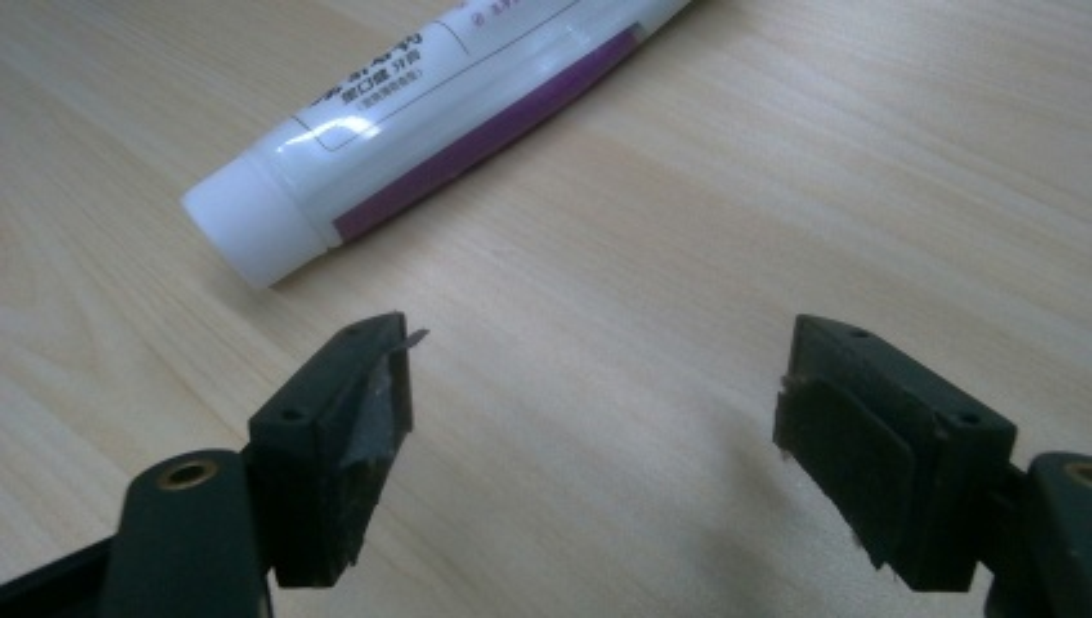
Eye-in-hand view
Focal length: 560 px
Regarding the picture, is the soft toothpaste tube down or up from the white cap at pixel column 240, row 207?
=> up
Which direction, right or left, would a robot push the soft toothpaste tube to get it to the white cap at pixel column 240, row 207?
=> left
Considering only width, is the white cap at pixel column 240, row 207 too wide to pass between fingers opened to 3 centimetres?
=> No.
